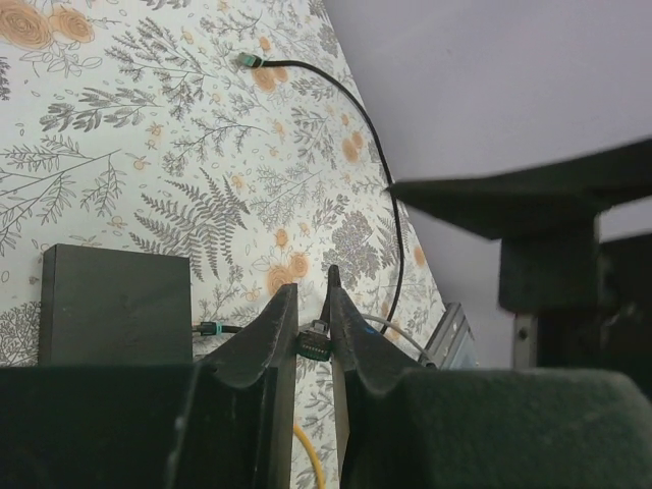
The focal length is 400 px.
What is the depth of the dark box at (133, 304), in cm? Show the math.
Real size ≈ 10.0 cm
Opposite edges: (42, 304), (189, 304)
Size in the image = 189 - 42 = 147 px
Distance from the camera = focal length × real size / size in the image = 400 × 10.0 / 147 = 27.2 cm
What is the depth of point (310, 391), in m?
0.439
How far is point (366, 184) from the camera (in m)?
0.641
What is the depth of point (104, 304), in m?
0.272
